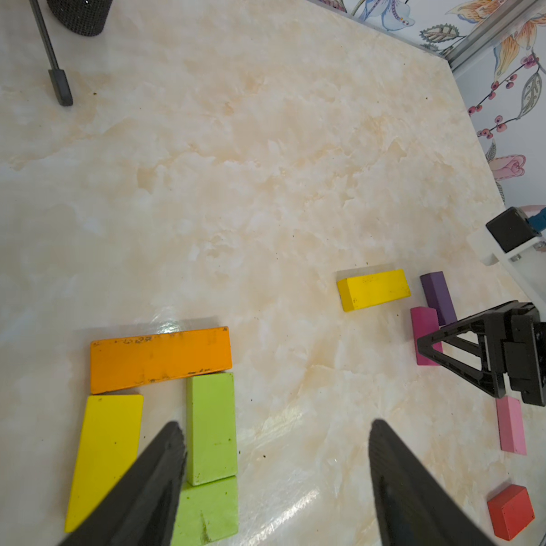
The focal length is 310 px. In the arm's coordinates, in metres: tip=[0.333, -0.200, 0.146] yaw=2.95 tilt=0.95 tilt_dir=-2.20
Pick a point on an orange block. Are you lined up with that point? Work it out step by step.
Orange block: at (138, 361)
Going straight down, the gripper lands at: (176, 413)
Offset right in the image ~ -0.029 m
Offset up in the image ~ 0.030 m
Image right, in the arm's axes = (cos(yaw), sin(yaw)) = (cos(2.95), sin(2.95)) = (-0.982, 0.190)
Image up, in the arm's axes = (-sin(yaw), cos(yaw)) = (-0.190, -0.982)
Move = offset right * image right + offset up * image up = -0.029 * (-0.982, 0.190) + 0.030 * (-0.190, -0.982) = (0.023, -0.035) m
New position = tip + move = (0.333, -0.200) + (0.023, -0.035) = (0.356, -0.235) m
Length of the move = sqrt(0.023**2 + (-0.035)**2) = 0.042 m
Lined up (within 0.02 m)? 0.042 >= 0.02, so no
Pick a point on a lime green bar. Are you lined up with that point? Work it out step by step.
Lime green bar: at (211, 438)
Going straight down, the gripper lands at: (176, 413)
Offset right in the image ~ 0.021 m
Offset up in the image ~ -0.013 m
Image right, in the arm's axes = (cos(yaw), sin(yaw)) = (cos(2.95), sin(2.95)) = (-0.982, 0.190)
Image up, in the arm's axes = (-sin(yaw), cos(yaw)) = (-0.190, -0.982)
Move = offset right * image right + offset up * image up = 0.021 * (-0.982, 0.190) + (-0.013) * (-0.190, -0.982) = (-0.018, 0.017) m
New position = tip + move = (0.333, -0.200) + (-0.018, 0.017) = (0.315, -0.183) m
Length of the move = sqrt((-0.018)**2 + 0.017**2) = 0.025 m
Lined up (within 0.02 m)? 0.025 >= 0.02, so no
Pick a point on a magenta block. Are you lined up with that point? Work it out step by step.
Magenta block: at (511, 429)
Going straight down, the gripper lands at: (176, 413)
Offset right in the image ~ 0.399 m
Offset up in the image ~ -0.029 m
Image right, in the arm's axes = (cos(yaw), sin(yaw)) = (cos(2.95), sin(2.95)) = (-0.982, 0.190)
Image up, in the arm's axes = (-sin(yaw), cos(yaw)) = (-0.190, -0.982)
Move = offset right * image right + offset up * image up = 0.399 * (-0.982, 0.190) + (-0.029) * (-0.190, -0.982) = (-0.386, 0.104) m
New position = tip + move = (0.333, -0.200) + (-0.386, 0.104) = (-0.053, -0.096) m
Length of the move = sqrt((-0.386)**2 + 0.104**2) = 0.400 m
Lined up (within 0.02 m)? 0.400 >= 0.02, so no
